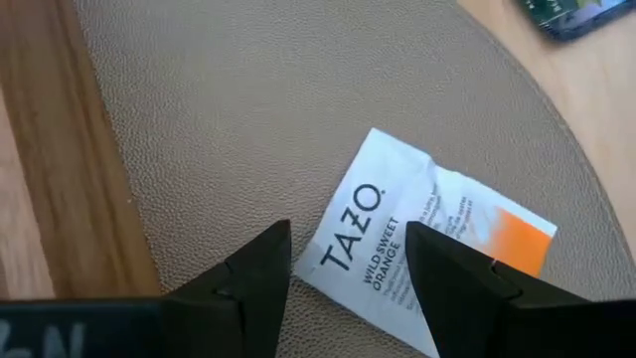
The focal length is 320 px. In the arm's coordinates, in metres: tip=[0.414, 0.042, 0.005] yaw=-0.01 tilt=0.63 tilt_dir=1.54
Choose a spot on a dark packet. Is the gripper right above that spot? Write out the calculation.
Dark packet: pixel (571, 15)
Where the gripper would land: (348, 240)
Error right in the picture ≈ 0.105 m
Error up in the picture ≈ 0.102 m
Picture right, in the arm's axes = (cos(yaw), sin(yaw)) = (cos(-0.01), sin(-0.01)) = (1.000, -0.010)
Picture up, in the arm's axes = (-sin(yaw), cos(yaw)) = (0.010, 1.000)
Move = error right × picture right + error up × picture up = 0.105 × (1.000, -0.010) + 0.102 × (0.010, 1.000) = (0.106, 0.101) m
New position = tip + move = (0.414, 0.042) + (0.106, 0.101) = (0.520, 0.143) m
Length of the move = √(0.106² + 0.101²) = 0.146 m
Lined up (within 0.02 m)? 0.146 ≥ 0.02, so no
